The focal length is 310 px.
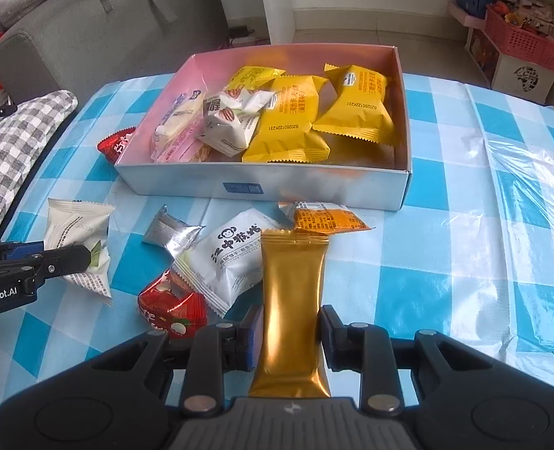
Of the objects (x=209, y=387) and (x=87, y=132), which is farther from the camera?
(x=87, y=132)

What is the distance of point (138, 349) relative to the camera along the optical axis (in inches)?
3.11

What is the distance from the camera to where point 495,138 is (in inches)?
10.25

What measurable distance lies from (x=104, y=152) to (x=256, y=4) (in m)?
1.041

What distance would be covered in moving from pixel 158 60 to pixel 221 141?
61.1cm

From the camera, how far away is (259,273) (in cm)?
20.7

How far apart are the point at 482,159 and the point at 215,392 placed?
30.0cm

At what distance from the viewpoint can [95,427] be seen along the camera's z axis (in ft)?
0.137

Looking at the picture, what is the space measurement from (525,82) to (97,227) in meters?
1.159

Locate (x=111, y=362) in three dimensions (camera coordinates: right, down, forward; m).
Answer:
(-0.046, 0.037, 0.071)

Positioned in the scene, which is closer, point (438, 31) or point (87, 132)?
point (87, 132)

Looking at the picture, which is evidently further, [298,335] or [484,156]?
[484,156]

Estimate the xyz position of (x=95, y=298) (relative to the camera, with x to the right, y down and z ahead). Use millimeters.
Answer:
(-164, 64, 240)

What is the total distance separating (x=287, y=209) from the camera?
0.805ft

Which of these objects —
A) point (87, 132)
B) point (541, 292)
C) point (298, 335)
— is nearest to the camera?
point (298, 335)

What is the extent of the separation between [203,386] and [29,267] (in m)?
0.141

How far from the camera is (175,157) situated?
267 mm

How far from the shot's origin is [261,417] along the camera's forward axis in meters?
0.051

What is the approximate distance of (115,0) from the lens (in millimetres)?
463

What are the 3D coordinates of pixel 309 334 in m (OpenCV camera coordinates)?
(0.014, 0.049, 0.134)

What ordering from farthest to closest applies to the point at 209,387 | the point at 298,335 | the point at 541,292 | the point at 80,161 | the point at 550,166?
the point at 80,161, the point at 550,166, the point at 541,292, the point at 298,335, the point at 209,387

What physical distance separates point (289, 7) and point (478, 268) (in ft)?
3.725

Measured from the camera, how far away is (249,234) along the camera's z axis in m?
0.222
